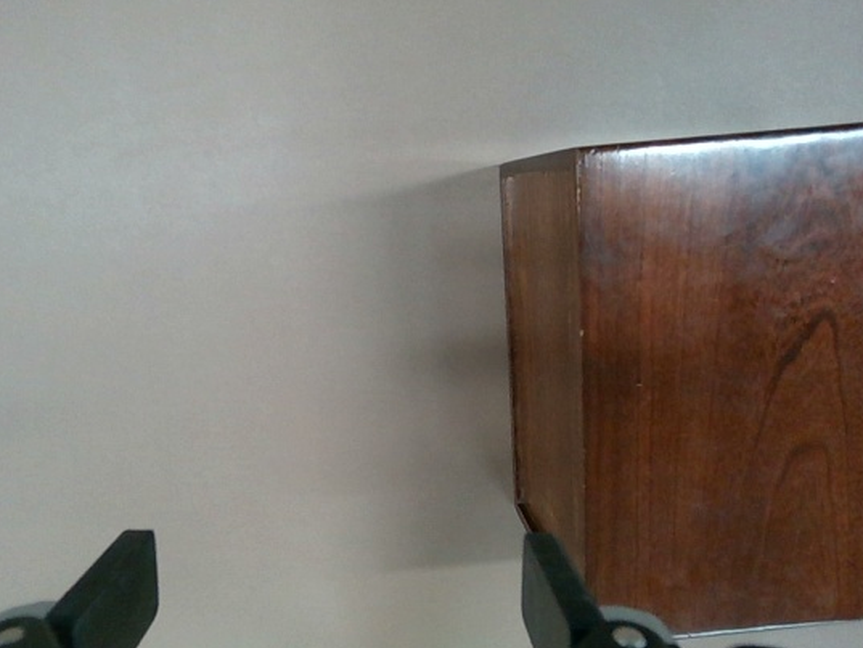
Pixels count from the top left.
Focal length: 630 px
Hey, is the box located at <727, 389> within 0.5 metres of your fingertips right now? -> yes
